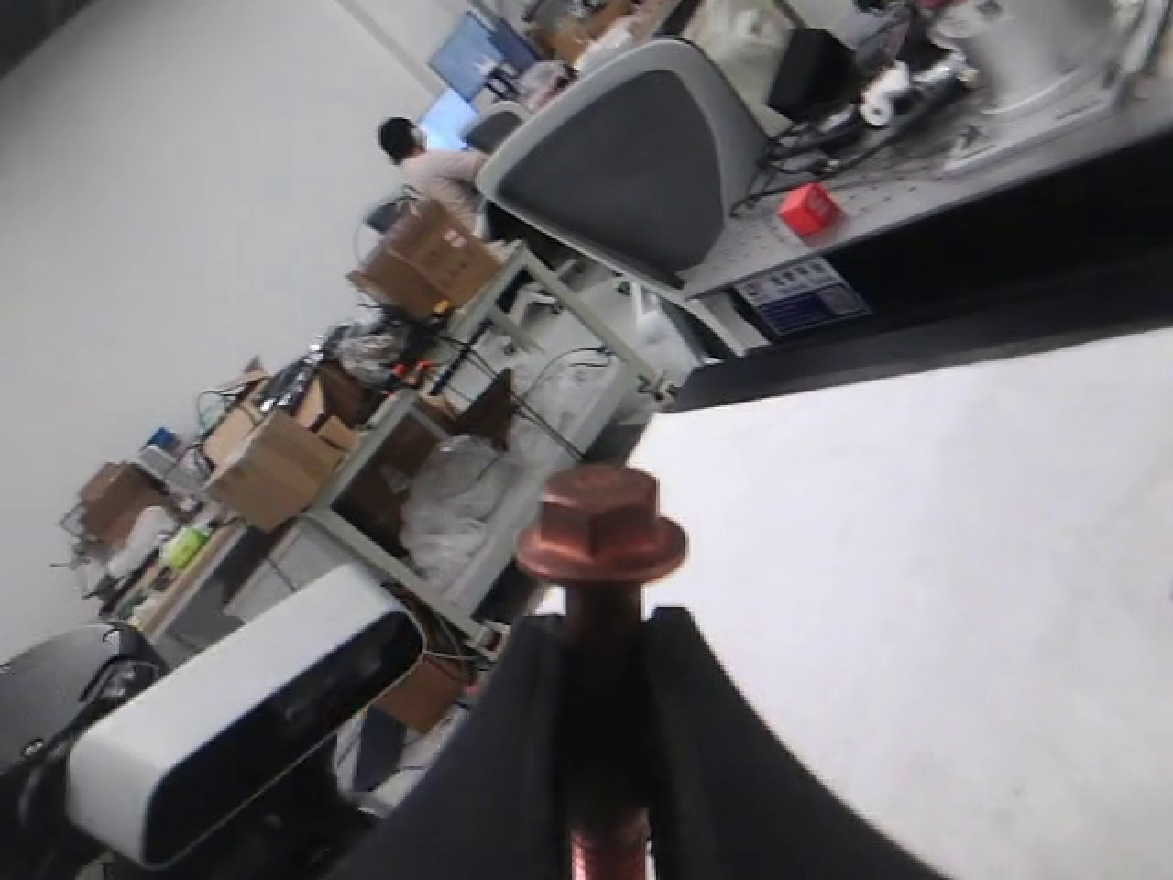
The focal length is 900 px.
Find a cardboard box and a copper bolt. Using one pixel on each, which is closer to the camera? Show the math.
Cardboard box: pixel (429, 261), depth ~ 291.4 cm
Copper bolt: pixel (600, 541), depth ~ 10.0 cm
Depths: 10.0 < 291.4
Closer to the camera: copper bolt
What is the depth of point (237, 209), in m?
4.336
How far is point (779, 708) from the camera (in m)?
0.518
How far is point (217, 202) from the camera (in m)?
4.305
